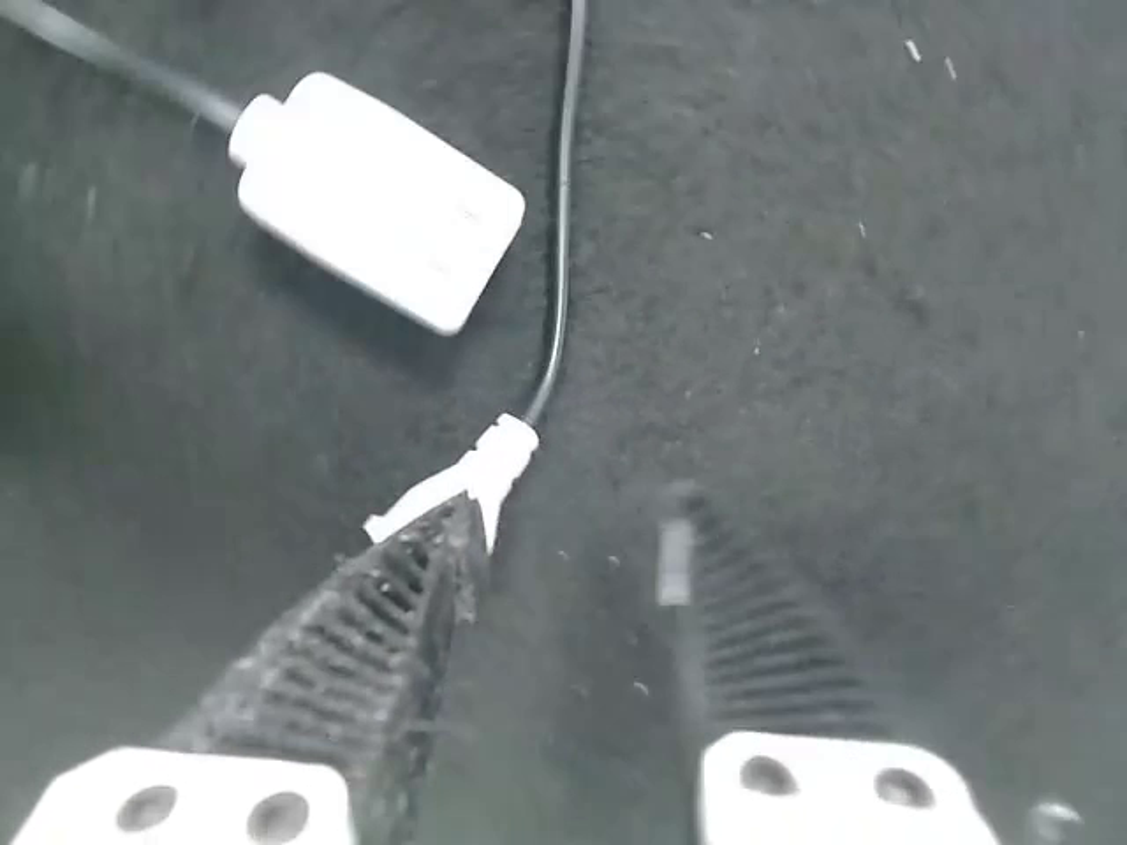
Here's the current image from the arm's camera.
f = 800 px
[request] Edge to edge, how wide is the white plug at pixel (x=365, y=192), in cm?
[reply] 3.3 centimetres
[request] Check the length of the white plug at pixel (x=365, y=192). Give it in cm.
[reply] 5.7 centimetres
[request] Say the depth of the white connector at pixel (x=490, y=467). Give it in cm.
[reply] 16.7 centimetres
